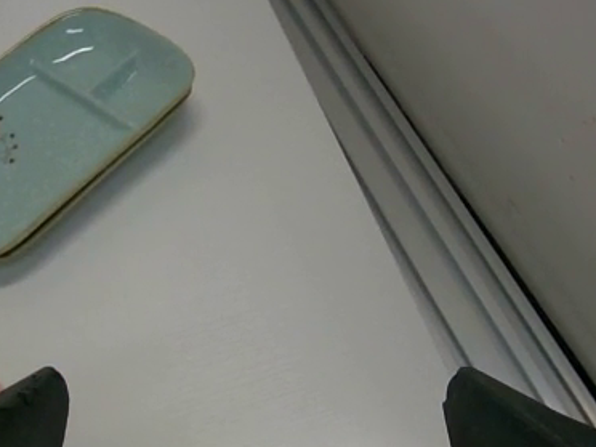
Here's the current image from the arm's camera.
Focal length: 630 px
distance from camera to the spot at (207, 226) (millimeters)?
The z-distance from the camera to the spot at (207, 226) is 435mm.
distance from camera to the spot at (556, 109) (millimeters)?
The z-distance from the camera to the spot at (556, 109) is 408mm.
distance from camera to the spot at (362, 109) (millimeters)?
The z-distance from the camera to the spot at (362, 109) is 522mm.
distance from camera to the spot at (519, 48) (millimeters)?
The z-distance from the camera to the spot at (519, 48) is 423mm.
